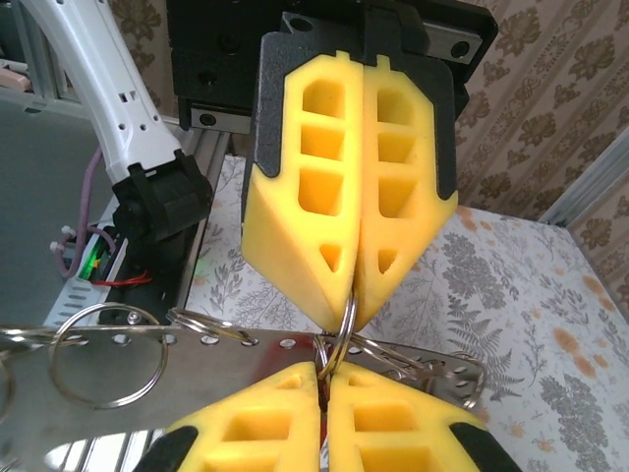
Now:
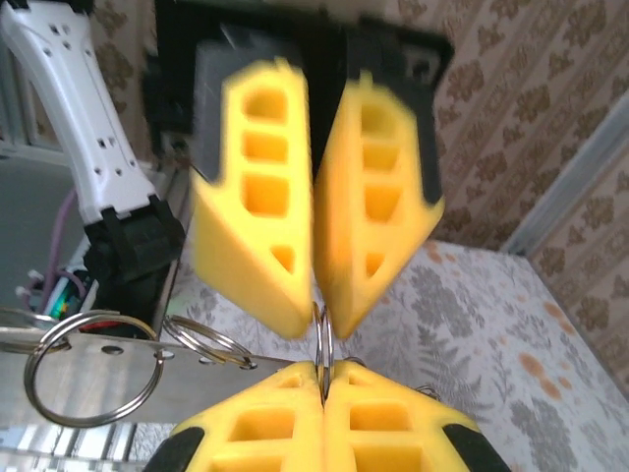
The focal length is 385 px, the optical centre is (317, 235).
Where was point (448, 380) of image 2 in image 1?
[477, 351]
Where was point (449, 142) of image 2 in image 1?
[494, 101]
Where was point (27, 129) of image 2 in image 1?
[56, 82]
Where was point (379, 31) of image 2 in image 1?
moved
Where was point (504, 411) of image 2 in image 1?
[534, 386]
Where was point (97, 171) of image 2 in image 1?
[121, 127]
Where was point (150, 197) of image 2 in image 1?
[176, 152]
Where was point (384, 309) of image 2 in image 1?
[414, 277]
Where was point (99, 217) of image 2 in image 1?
[127, 174]
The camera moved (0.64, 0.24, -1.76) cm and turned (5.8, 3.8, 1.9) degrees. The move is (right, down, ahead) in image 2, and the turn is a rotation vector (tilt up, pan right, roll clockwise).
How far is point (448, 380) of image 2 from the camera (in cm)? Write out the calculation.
Same point in image 1: (477, 351)
Lens distortion: small
Corrected for the turn = (477, 351) rotated by (-5.8, -3.8, -1.9) degrees = (457, 386)
Shift in x = 457 - 448 = 9 px, too small to triangulate
Estimated depth ≈ 52.6 cm
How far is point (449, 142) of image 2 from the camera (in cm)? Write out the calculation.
Same point in image 1: (494, 101)
Lens distortion: small
Corrected for the turn = (494, 101) rotated by (-5.8, -3.8, -1.9) degrees = (456, 141)
Shift in x = 456 - 449 = 7 px, too small to triangulate
Estimated depth ≈ 72.5 cm
